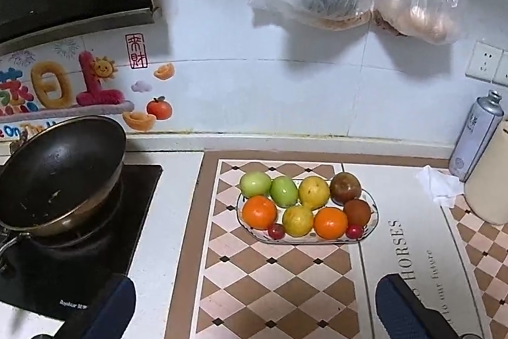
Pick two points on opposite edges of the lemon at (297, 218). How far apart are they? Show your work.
Real size ≈ 5.6 cm
Edge pixels: (297, 205), (297, 237)
Size in pixels = 237 − 205 = 32 px
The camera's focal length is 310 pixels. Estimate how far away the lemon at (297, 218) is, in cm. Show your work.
Depth = focal length × real size ÷ size in pixels = 310 × 5.6 ÷ 32 = 54.2 cm
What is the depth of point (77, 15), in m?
0.44
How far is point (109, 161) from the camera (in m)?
0.58
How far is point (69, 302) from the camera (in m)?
0.46
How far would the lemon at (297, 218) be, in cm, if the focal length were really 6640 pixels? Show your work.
Depth = focal length × real size ÷ size in pixels = 6640 × 5.6 ÷ 32 = 1162.0 cm
